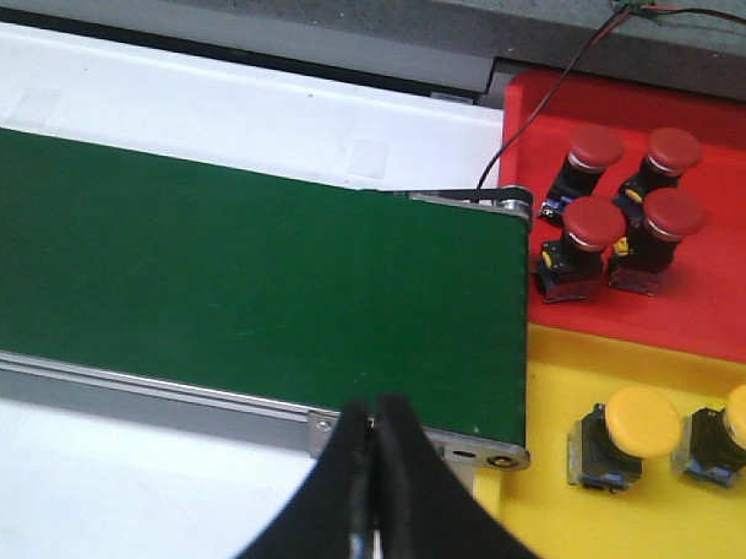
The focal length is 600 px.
### Along the horizontal axis, does the red button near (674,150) sit right of the gripper?
(A) No
(B) Yes
B

### If we moved the yellow tray near (674,532) instead of the camera, which way sideways would it need to go to be horizontally centred in the photo?
(A) left
(B) right
A

### If the fingertips moved straight toward the red tray near (709,311) and could travel 0.16 m, would they reach it?
(A) No
(B) Yes
A

